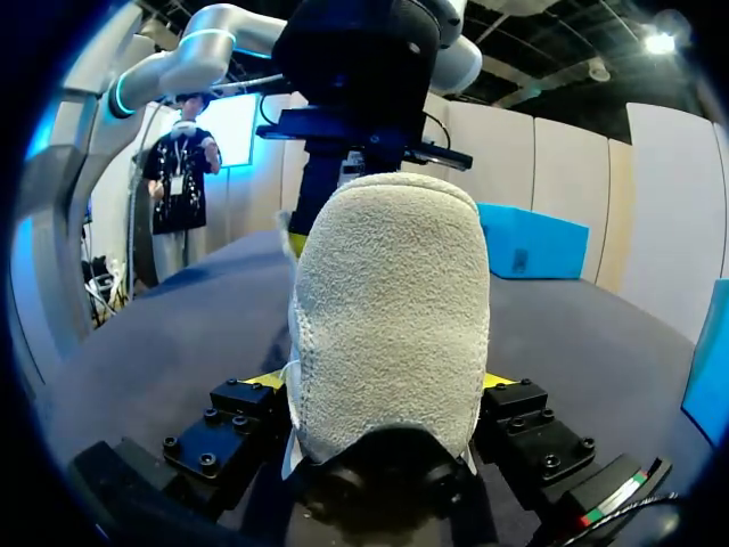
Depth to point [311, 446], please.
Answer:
2.5 in.
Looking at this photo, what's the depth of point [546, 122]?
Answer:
54.6 in.
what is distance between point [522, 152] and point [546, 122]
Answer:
17.1 in.
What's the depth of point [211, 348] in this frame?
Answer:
6.7 in.
